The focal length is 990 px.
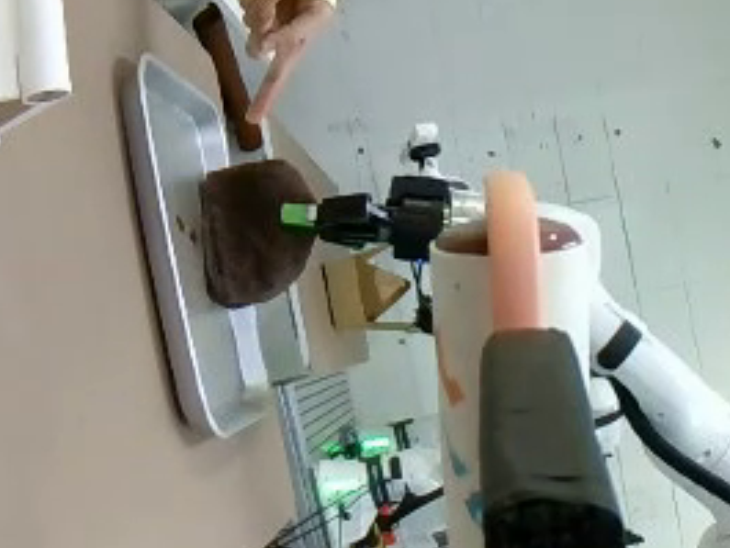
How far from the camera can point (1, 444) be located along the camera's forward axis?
20.94 inches

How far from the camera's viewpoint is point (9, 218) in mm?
605

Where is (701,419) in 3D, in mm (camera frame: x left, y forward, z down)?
(-314, 887, 135)

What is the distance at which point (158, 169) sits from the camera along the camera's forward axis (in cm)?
88.9

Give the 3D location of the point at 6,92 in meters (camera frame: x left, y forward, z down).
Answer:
(0.181, 0.477, -0.093)

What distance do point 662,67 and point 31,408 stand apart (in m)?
4.187

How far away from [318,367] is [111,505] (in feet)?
5.685

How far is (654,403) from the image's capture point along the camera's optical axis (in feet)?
2.921

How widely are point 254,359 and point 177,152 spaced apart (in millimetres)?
269

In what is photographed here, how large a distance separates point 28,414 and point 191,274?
0.437m

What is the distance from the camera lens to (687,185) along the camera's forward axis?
4272mm

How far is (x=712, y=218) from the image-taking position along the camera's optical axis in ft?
13.924

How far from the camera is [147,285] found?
86.3 centimetres

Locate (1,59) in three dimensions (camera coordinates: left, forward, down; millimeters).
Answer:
(185, 477, -110)

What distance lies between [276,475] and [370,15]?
3643 mm

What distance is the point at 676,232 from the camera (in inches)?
167.61

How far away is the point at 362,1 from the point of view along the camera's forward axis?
454.9cm

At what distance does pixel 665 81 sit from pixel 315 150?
1612 mm
